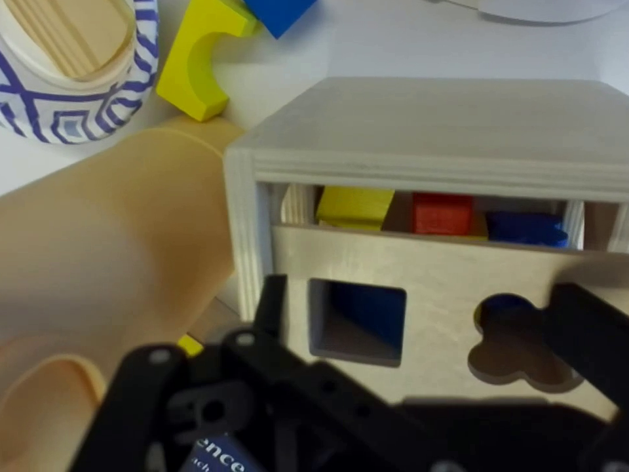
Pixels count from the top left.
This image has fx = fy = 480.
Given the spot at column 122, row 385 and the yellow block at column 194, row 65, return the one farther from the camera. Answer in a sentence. Checking the spot at column 122, row 385 against the yellow block at column 194, row 65, the farther from the camera turns out to be the yellow block at column 194, row 65.
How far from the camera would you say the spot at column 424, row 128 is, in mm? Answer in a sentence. From where the picture was taken, the spot at column 424, row 128 is about 162 mm away.
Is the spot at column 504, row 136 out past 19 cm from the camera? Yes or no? No.
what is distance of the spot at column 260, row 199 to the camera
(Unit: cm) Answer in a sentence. Seen from the camera, the spot at column 260, row 199 lies at a depth of 15.6 cm.
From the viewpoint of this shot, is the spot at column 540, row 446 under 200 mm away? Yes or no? Yes.
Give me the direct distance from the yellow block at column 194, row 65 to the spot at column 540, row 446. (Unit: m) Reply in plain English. Straight-line distance, the yellow block at column 194, row 65 to the spot at column 540, row 446: 0.235 m.
